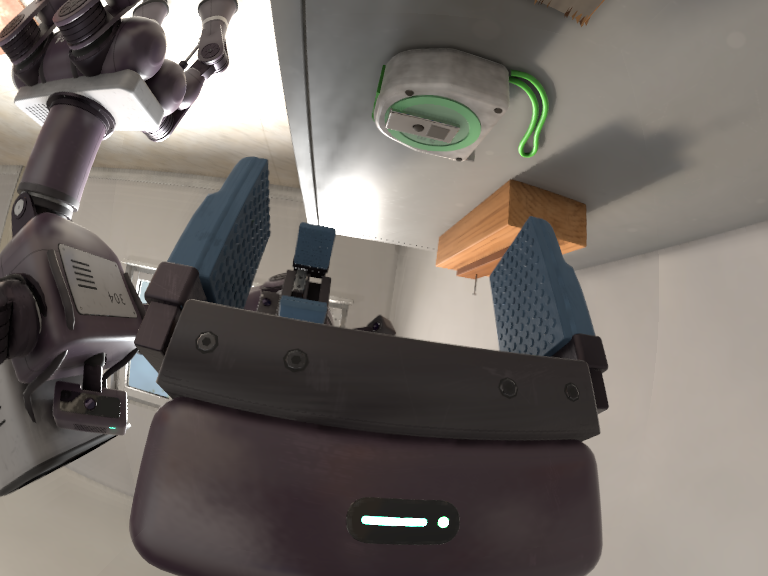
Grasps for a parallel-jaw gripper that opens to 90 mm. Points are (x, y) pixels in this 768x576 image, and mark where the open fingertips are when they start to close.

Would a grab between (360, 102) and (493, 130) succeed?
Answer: Yes

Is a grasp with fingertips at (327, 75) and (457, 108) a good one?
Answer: No

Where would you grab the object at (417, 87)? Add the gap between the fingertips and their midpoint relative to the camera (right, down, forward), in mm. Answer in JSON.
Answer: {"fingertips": [[368, 100], [513, 101]], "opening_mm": 89, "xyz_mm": [33, -114, 188]}

